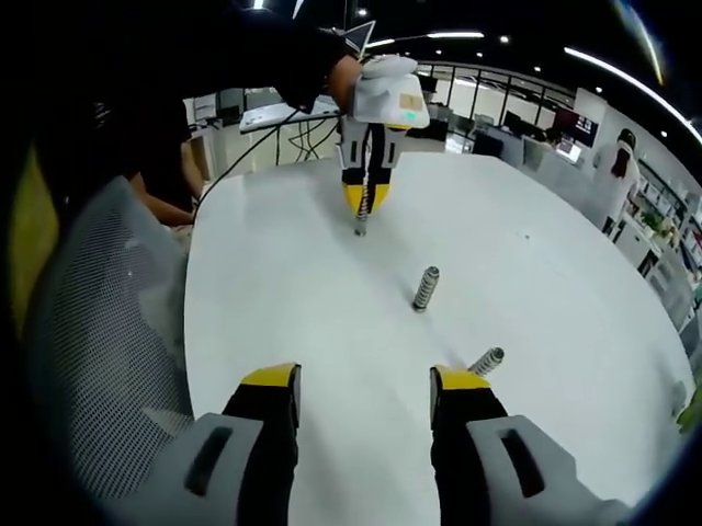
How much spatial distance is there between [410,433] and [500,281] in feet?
0.789

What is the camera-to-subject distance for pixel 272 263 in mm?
284

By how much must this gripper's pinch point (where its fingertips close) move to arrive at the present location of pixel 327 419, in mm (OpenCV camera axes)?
(-32, 62, 34)

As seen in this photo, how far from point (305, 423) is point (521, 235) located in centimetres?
48.4

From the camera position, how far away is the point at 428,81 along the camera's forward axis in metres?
3.433

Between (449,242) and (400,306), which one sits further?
(449,242)

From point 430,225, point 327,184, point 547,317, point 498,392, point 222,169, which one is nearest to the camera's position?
point 498,392

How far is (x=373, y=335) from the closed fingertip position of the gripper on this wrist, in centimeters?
9.7

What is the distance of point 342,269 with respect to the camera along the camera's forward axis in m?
0.285

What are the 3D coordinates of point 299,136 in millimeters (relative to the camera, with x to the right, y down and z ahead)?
(-263, -565, 860)

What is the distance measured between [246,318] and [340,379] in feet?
0.388

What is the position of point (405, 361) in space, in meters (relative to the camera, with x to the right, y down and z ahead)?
(0.041, 0.088, 0.203)

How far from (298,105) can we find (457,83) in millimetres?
6401

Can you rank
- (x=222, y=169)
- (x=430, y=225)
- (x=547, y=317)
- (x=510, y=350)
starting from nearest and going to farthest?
(x=510, y=350)
(x=547, y=317)
(x=430, y=225)
(x=222, y=169)

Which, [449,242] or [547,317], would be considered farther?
[449,242]

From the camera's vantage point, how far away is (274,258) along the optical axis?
0.956 ft

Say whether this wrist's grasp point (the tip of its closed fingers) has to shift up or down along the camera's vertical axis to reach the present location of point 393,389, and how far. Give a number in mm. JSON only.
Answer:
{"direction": "down", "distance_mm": 45}

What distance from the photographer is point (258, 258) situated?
28.9 centimetres

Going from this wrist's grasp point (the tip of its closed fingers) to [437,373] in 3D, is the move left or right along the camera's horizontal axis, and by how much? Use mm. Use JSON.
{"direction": "right", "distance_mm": 31}

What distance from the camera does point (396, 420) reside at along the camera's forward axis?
0.531ft

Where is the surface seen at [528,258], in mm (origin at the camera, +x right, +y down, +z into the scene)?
(298, -17, 338)

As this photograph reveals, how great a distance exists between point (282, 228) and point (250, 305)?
0.146m

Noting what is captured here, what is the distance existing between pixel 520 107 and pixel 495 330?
237.05 inches

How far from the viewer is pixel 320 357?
0.200 metres

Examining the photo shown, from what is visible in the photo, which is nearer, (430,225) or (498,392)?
(498,392)

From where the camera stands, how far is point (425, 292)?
0.747 feet

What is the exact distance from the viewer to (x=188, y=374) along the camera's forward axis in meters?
0.163
